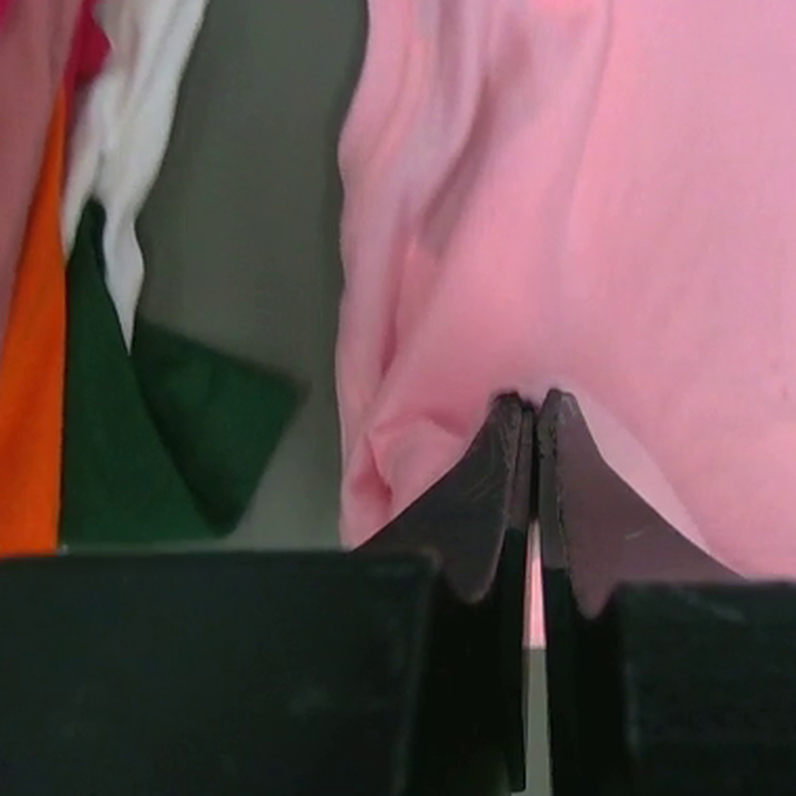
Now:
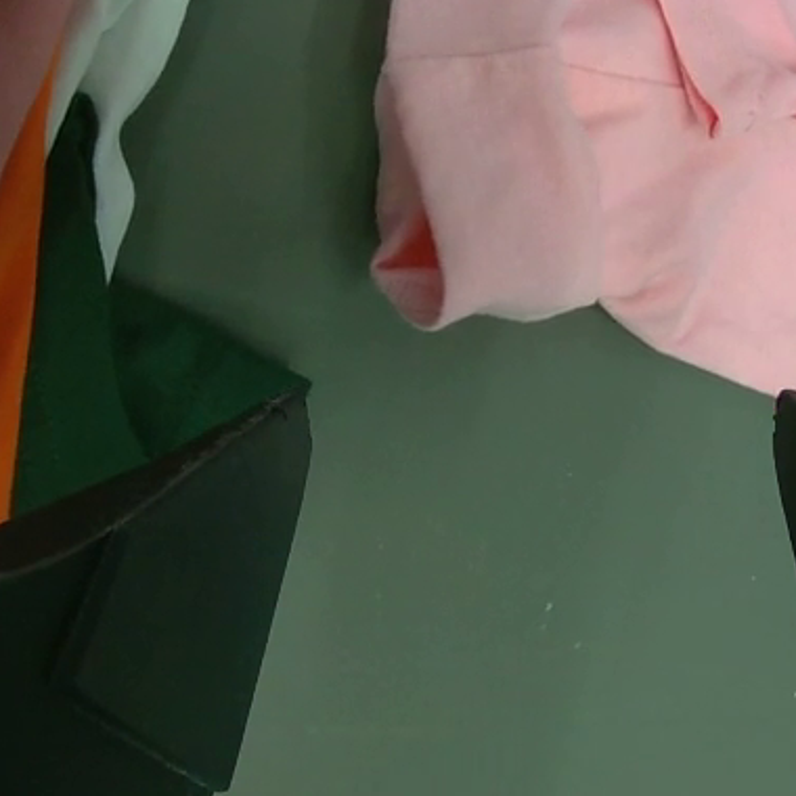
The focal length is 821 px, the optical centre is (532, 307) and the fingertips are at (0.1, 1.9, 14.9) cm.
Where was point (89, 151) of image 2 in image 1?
[98, 237]
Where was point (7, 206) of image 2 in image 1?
[33, 284]
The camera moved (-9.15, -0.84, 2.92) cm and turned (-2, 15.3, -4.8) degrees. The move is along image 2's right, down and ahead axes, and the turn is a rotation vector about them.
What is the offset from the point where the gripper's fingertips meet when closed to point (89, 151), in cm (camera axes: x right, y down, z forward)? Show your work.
In image 1: (98, 237)
Lens distortion: small
Without the rotation = (98, 237) rotated by (2, -15.3, 4.8) degrees = (-230, 135)
Disparity in x = -230 − 89 = -319 px
Pixels from centre = -230 − 532 = -762 px
Depth = (focal length × move right − pixels from centre × move ahead) ÷ disparity = (821 × (-9.15) − (-762) × 2.92) ÷ (-319) = (-7512.15 − (-2225.04)) ÷ (-319) = -5287.11 ÷ (-319) = 16.6 cm
Right of the camera ≈ -9.1 cm
Down from the camera ≈ -3.2 cm
Offset = (right, down, depth) − fingertips = (-9.1, -3.2, 16.6) − (0.1, 1.9, 14.9) = (-9.2, -5.1, 1.7) cm
Between the fingers? no
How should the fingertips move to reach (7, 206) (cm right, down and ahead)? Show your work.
In image 1: (33, 284)
Lens distortion: small
Without the rotation = (33, 284) rotated by (2, -15.3, 4.8) degrees = (-331, 183)
Disparity in x = -331 − 7 = -338 px
Pixels from centre = -331 − 532 = -863 px
Depth = (focal length × move right − pixels from centre × move ahead) ÷ disparity = (821 × (-9.15) − (-863) × 2.92) ÷ (-338) = (-7512.15 − (-2519.96)) ÷ (-338) = -4992.19 ÷ (-338) = 14.8 cm
Right of the camera = (x − centre x) × depth ÷ focal length = (7 − 532) × 14.8 ÷ 821 = -9.5 cm
Down from the camera = (y − centre y) × depth ÷ focal length = (206 − 307) × 14.8 ÷ 821 = -1.8 cm
Offset = (right, down, depth) − fingertips = (-9.5, -1.8, 14.8) − (0.1, 1.9, 14.9) = (-9.6, -3.7, -0.1) cm
Between the fingers? no
